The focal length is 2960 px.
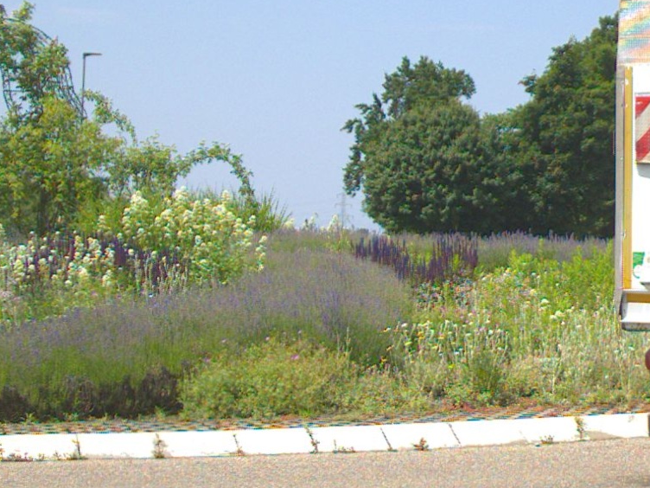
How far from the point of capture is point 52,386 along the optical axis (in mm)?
19870

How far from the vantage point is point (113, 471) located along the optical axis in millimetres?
18149

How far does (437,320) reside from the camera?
23163 millimetres

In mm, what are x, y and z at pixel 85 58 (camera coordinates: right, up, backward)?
(-2327, 1784, -28915)

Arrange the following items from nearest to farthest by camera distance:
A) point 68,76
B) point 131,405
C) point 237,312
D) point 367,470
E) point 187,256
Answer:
point 367,470
point 131,405
point 237,312
point 187,256
point 68,76

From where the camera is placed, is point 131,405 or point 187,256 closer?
point 131,405

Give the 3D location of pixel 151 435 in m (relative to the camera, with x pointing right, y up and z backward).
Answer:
(-1.11, -1.22, -19.07)

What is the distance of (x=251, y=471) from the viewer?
1821cm

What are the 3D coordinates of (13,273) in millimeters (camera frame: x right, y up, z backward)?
(-2459, -238, -23540)

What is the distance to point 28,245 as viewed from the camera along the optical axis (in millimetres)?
23704

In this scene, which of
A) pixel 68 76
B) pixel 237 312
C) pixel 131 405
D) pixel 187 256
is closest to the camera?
pixel 131 405

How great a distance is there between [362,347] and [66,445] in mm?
3302

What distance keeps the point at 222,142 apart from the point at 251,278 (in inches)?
142

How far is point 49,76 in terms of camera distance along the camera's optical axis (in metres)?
28.8

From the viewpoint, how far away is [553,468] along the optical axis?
18.6 meters

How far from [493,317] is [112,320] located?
3.83 m

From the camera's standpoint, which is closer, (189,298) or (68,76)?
(189,298)

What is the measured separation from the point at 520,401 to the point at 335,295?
6.70 ft

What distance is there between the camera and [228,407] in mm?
20195

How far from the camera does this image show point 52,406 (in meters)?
19.9

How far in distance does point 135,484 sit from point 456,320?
6.14m

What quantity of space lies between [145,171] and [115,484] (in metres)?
10.9
